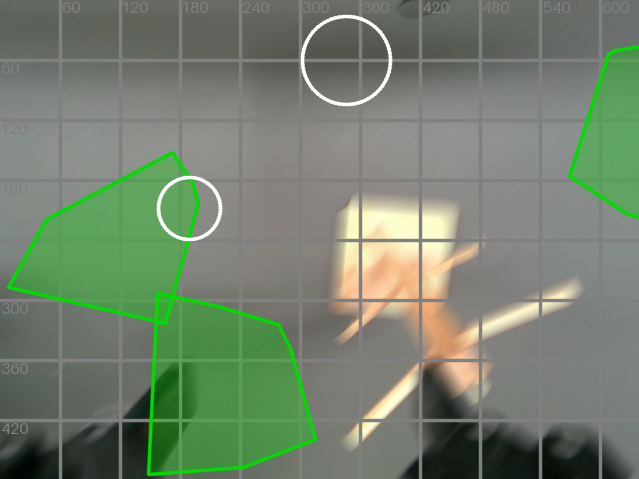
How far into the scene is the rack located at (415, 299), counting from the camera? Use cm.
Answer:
Approx. 35.8cm
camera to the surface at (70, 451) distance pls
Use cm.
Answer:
Approx. 10.3cm
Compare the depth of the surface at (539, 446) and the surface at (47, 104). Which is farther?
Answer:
The surface at (47, 104)
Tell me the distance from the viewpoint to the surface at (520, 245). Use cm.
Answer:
Approx. 58.3cm
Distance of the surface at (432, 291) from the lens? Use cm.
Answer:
Approx. 59.1cm
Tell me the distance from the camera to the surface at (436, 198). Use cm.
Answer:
Approx. 57.3cm
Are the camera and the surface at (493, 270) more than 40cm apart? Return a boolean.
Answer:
True
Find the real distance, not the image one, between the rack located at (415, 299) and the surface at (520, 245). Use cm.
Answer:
Approx. 31.5cm
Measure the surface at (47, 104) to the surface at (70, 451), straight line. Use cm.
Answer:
Approx. 62.3cm
